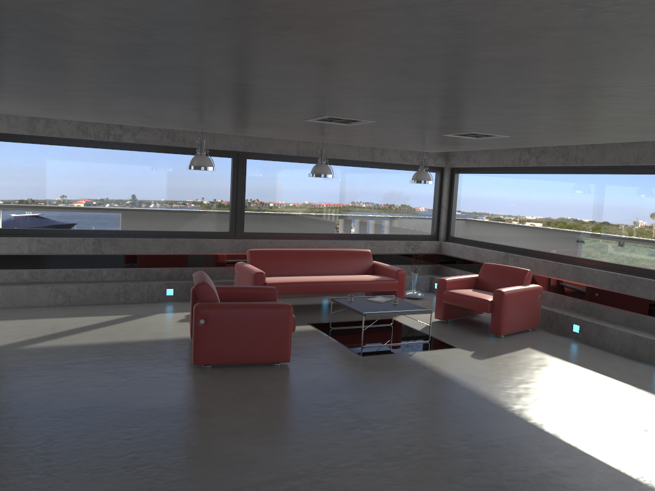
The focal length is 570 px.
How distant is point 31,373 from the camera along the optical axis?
5478 millimetres

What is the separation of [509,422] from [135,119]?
5422mm

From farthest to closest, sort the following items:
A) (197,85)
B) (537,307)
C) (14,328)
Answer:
(537,307)
(14,328)
(197,85)

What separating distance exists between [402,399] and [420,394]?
0.79 ft

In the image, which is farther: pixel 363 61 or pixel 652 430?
pixel 652 430

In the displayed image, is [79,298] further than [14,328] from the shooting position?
Yes

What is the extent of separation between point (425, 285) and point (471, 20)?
9.05 meters

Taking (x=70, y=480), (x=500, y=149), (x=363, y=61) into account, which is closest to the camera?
(x=363, y=61)

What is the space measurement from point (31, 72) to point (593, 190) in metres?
7.48

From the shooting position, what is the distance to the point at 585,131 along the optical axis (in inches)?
225

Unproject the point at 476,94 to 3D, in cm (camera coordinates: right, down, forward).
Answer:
(104, -105, 396)

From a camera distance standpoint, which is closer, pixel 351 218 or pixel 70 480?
pixel 70 480

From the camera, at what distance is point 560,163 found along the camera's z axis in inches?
344

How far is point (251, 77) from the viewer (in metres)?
3.76

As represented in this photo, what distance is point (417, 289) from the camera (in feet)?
36.1

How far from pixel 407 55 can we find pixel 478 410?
3.49m

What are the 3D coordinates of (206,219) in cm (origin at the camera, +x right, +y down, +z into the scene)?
(-204, -44, 959)

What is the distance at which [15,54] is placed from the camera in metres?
3.41

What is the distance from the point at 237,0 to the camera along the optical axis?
2.18 metres

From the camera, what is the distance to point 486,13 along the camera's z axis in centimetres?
217

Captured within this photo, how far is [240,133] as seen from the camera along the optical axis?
8239mm

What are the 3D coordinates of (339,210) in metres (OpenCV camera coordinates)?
(0.23, -0.66, 10.62)

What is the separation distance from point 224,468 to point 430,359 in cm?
337
